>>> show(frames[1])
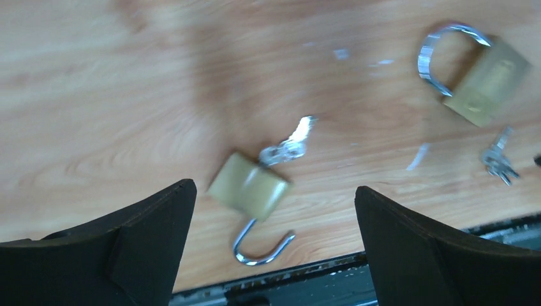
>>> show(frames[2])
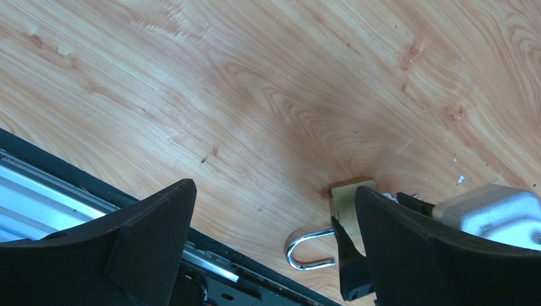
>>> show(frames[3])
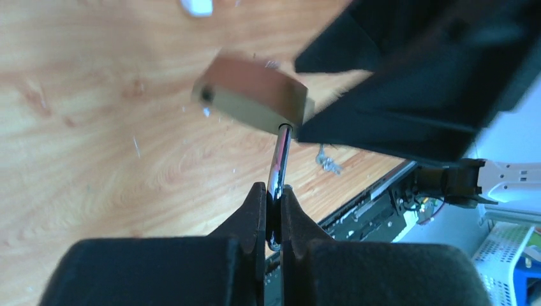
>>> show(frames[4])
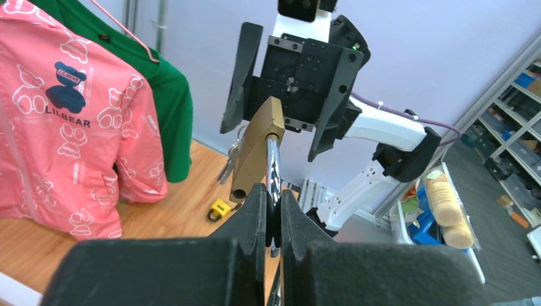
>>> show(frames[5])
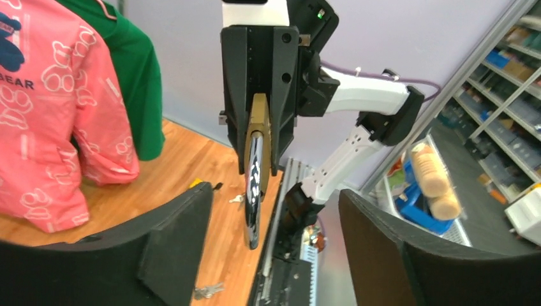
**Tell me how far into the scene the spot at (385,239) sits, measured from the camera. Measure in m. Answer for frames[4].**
0.942

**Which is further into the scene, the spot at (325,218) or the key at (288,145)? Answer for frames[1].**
spot at (325,218)

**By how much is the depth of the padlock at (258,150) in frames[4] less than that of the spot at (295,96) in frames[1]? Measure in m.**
0.069

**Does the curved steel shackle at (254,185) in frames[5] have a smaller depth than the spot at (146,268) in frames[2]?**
no

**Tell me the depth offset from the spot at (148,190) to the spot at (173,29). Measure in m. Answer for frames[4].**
0.235

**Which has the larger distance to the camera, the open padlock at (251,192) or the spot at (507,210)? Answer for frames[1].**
spot at (507,210)

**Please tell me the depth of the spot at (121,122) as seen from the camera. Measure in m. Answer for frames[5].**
0.488

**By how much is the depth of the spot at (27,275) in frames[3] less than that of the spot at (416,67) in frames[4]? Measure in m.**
0.477

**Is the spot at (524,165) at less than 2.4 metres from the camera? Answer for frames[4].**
no

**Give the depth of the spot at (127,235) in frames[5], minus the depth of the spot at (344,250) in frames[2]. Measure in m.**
-0.155

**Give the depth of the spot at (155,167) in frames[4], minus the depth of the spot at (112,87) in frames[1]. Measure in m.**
0.349

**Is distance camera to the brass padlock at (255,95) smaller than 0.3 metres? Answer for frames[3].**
yes

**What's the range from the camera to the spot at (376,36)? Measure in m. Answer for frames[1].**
0.232

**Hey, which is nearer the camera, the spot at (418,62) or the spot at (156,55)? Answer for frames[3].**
spot at (418,62)

